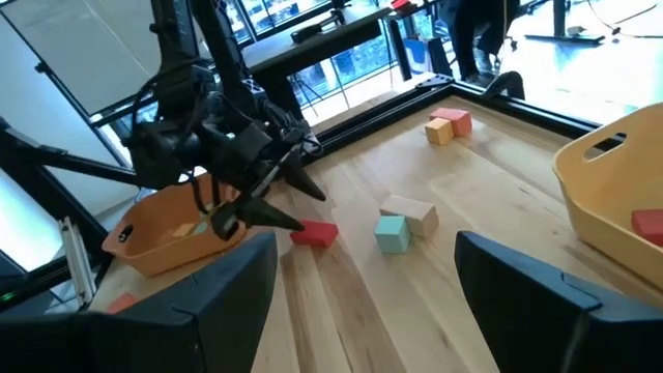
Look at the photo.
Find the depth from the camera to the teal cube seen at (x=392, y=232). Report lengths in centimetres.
36.3
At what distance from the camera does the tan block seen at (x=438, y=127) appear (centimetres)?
51.4
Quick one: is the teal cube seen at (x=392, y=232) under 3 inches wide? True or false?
true
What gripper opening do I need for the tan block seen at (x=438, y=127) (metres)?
0.041
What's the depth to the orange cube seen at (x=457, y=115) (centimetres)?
52.4
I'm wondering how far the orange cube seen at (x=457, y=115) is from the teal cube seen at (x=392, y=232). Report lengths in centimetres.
26.0
